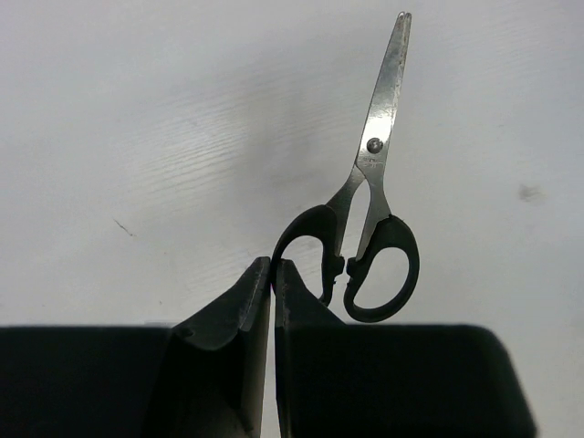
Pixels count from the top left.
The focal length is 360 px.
[request] How far into the scene is the point at (228, 422), counting from the camera?
[reply] Around 60 mm.
[request] whats closer to the camera the point at (472, 257) or the point at (219, 136)
[reply] The point at (219, 136).
[request] Measure how far the point at (578, 230) and the point at (219, 136) are from each other.
[reply] Around 260 mm.
[request] How far does the point at (164, 316) lie from the point of view of this shot?
[reply] Around 249 mm.
